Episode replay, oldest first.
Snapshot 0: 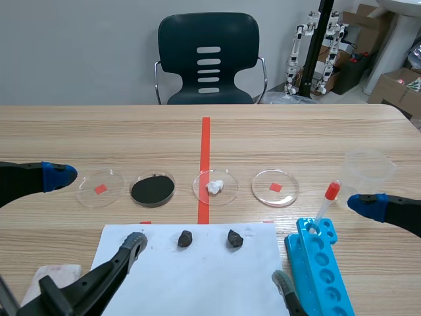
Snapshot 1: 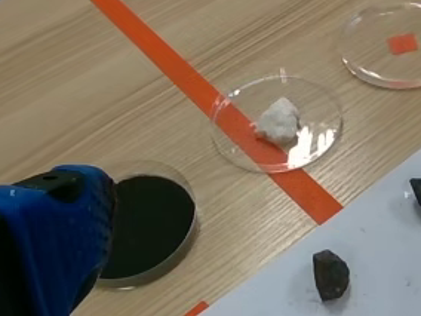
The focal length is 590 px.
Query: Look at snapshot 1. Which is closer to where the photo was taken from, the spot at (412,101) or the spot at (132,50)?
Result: the spot at (412,101)
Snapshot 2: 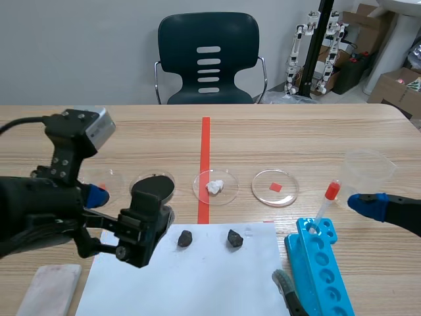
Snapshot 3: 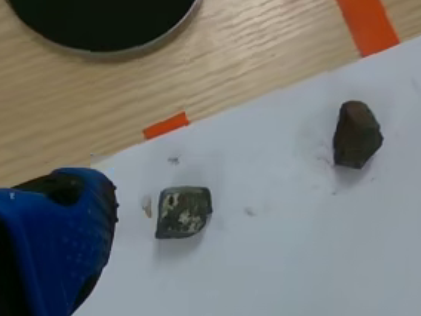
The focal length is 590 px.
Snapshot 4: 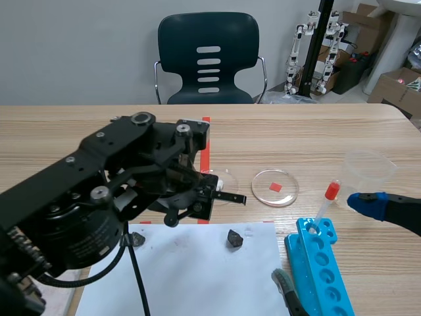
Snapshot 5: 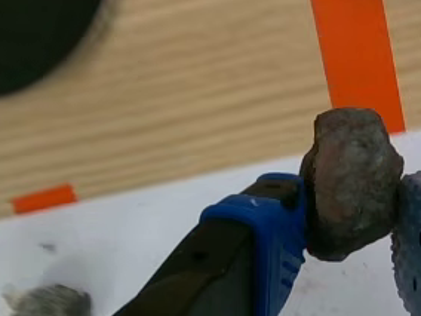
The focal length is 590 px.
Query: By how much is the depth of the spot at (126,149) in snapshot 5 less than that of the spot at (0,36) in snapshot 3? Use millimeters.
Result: 75 mm
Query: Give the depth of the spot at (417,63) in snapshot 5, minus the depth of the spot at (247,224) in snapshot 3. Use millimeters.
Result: -79 mm
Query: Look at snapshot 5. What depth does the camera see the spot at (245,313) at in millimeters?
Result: 117 mm
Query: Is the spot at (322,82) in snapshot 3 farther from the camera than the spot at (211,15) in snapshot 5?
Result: yes
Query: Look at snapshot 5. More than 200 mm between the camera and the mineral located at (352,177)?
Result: no
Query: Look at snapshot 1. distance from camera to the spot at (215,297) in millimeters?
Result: 333 mm
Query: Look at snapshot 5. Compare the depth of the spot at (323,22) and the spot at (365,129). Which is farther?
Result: the spot at (323,22)
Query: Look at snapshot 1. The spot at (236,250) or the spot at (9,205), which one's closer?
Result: the spot at (9,205)
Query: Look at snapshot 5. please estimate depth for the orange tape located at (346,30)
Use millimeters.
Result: 167 mm
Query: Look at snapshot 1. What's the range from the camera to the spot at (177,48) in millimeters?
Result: 482 mm
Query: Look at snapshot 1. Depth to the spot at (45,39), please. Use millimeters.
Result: 521 mm
